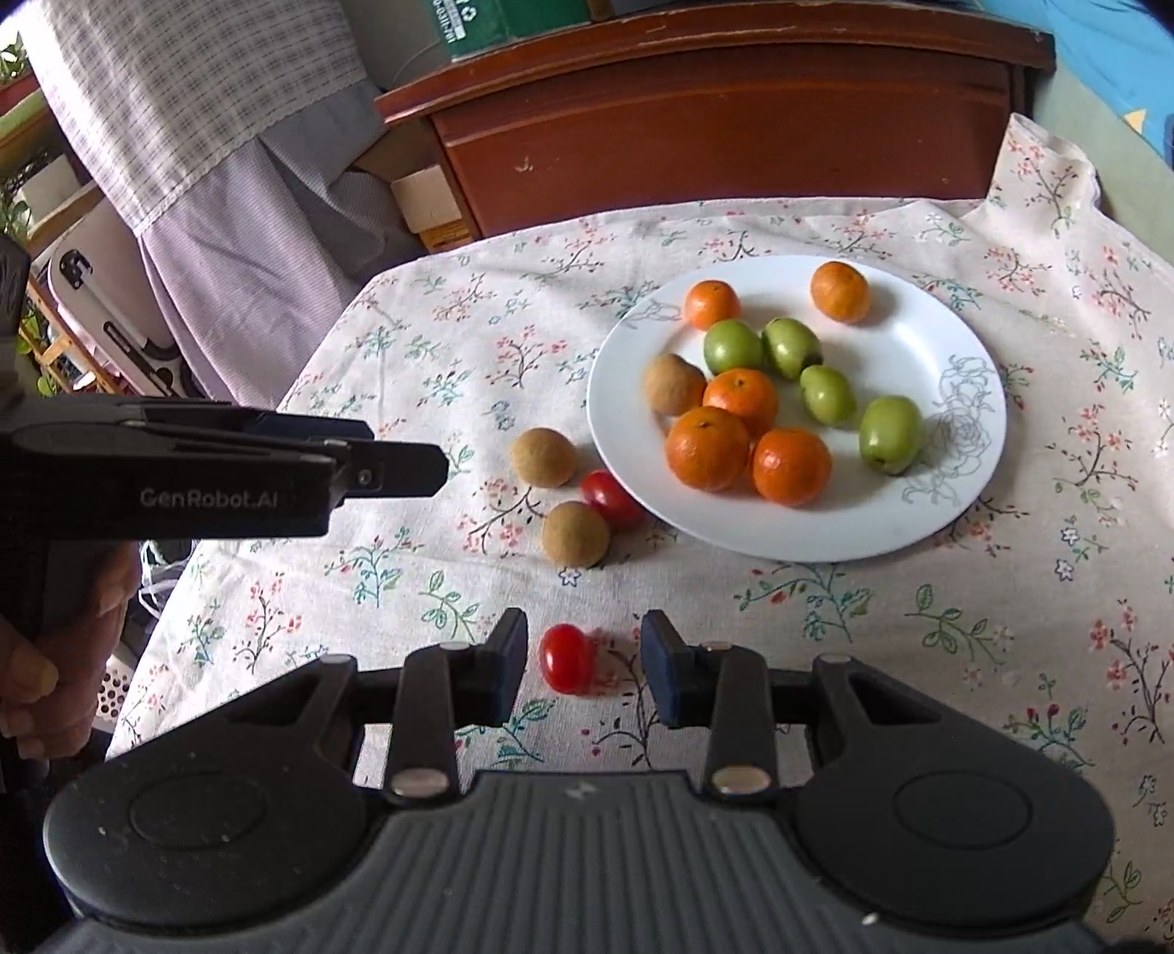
Q1. Listing the green fruit at x=890, y=425 and the orange at x=706, y=445 by position from left to right, someone accidentally reversed the order. Which ended up first, the green fruit at x=890, y=425 or the orange at x=706, y=445?
A1. The green fruit

Q2. Suppose the frame were flipped horizontally; would the red cherry tomato at x=564, y=650 then be rightward of the green fruit at x=890, y=425?
A2. Yes

